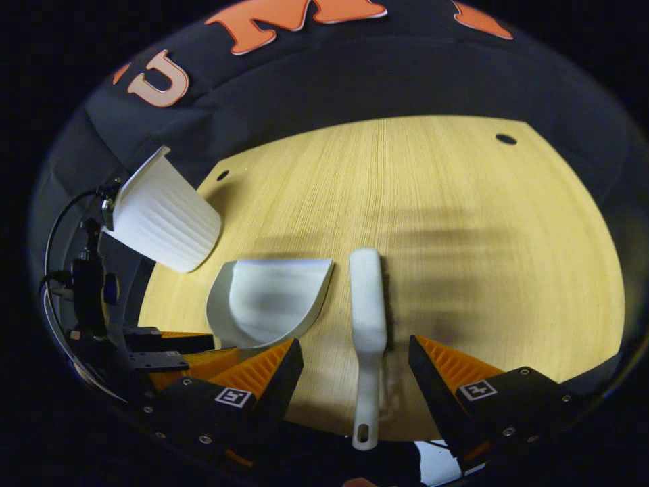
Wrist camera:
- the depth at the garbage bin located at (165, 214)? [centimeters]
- About 29.4 cm
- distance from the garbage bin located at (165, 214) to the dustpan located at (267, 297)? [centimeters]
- About 24.0 cm
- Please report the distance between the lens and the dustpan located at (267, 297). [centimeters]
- About 28.4 cm
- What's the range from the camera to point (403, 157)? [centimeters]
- About 35.5 cm
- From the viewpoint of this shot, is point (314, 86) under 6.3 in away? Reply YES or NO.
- NO
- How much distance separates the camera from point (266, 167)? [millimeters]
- About 506 mm
